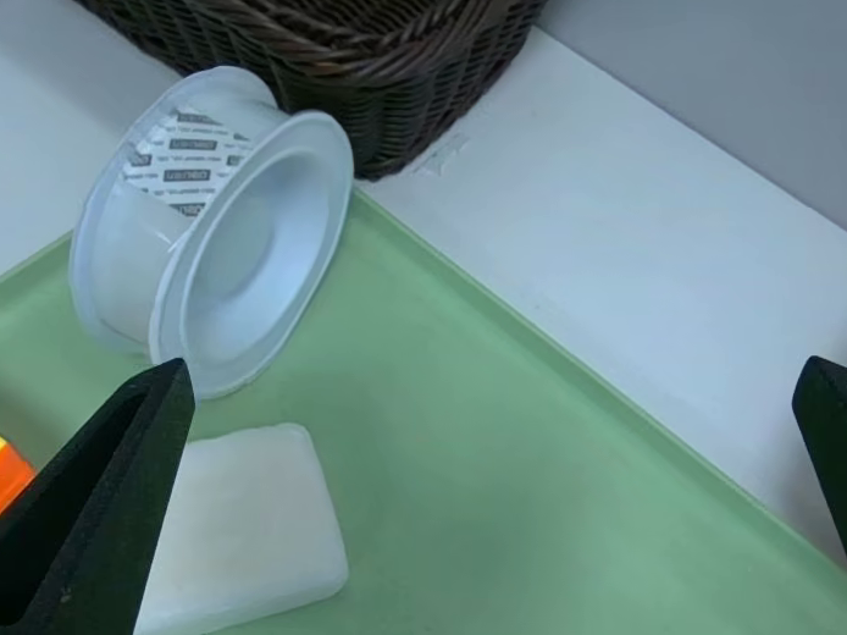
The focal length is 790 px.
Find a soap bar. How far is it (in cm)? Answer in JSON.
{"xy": [250, 551], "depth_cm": 25.0}
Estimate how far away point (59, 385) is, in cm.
29.9
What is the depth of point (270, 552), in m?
0.25
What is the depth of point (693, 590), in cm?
28.9
